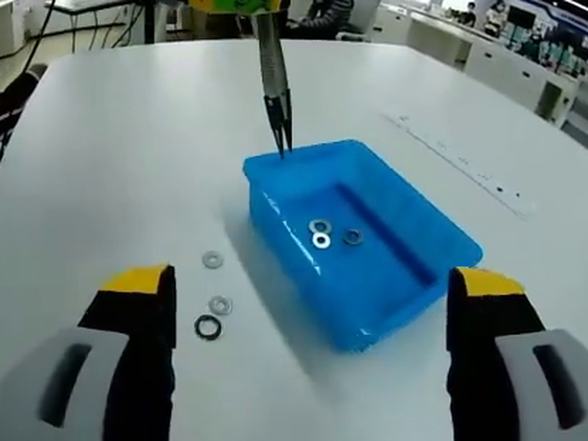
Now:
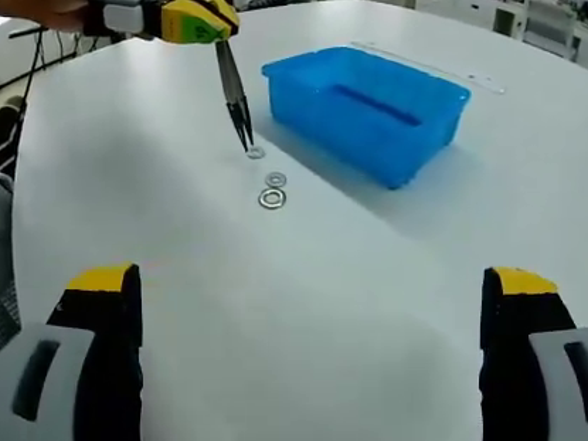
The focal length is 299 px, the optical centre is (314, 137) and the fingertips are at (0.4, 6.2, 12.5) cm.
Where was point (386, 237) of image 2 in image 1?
[318, 417]
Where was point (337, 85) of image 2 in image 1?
[339, 185]
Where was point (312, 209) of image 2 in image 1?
[245, 355]
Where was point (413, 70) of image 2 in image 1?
[423, 198]
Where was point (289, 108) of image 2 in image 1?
[264, 218]
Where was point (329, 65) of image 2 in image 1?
[332, 162]
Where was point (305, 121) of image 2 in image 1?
[278, 238]
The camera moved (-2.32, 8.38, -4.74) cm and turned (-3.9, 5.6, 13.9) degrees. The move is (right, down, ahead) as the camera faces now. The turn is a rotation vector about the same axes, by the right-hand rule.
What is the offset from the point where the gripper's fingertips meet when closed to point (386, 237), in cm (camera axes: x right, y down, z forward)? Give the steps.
In image 1: (318, 417)
Lens distortion: too large to triangulate
Depth ≈ 17.8 cm
Right of the camera ≈ 4.5 cm
Down from the camera ≈ 6.3 cm
Offset = (right, down, depth) - fingertips = (4.5, 6.3, 17.8) - (0.4, 6.2, 12.5) = (4.1, 0.1, 5.3) cm
Between the fingers? no
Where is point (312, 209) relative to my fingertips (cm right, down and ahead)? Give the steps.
In image 1: (245, 355)
Lens distortion: too large to triangulate
Depth ≈ 19.9 cm
Right of the camera = (x - centre x) × depth / focal length = (312 - 314) × 19.9 / 299 = -0.1 cm
Down from the camera = (y - centre y) × depth / focal length = (209 - 137) × 19.9 / 299 = 4.8 cm
Offset = (right, down, depth) - fingertips = (-0.1, 4.8, 19.9) - (0.4, 6.2, 12.5) = (-0.5, -1.4, 7.4) cm
Between the fingers? no
